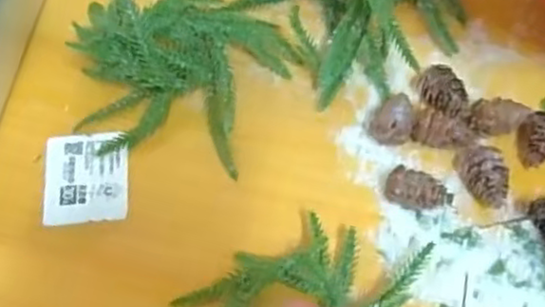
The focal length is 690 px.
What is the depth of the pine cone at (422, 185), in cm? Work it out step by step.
Opposite edges: (385, 181), (451, 201)
Real size ≈ 3.9 cm
Size in the image = √((451 − 385)² + (201 − 181)²) = 69 px
Distance = focal length × real size ÷ size in the image = 690 × 3.9 ÷ 69 = 39.0 cm
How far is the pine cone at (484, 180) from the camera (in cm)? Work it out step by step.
Opposite edges: (481, 143), (481, 206)
Real size ≈ 3.5 cm
Size in the image = 206 − 143 = 63 px
Distance = focal length × real size ÷ size in the image = 690 × 3.5 ÷ 63 = 38.3 cm
